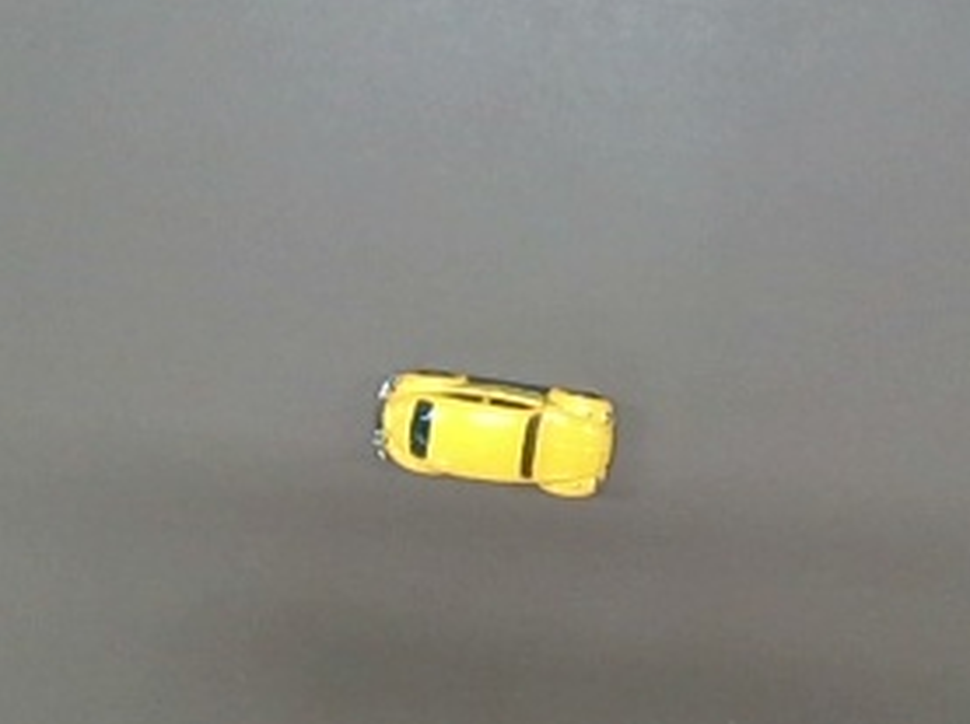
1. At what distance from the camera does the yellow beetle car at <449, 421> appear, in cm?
Approx. 60.6 centimetres
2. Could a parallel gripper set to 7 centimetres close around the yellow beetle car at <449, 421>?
Yep
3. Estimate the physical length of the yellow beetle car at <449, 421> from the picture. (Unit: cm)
Approx. 10.6 centimetres
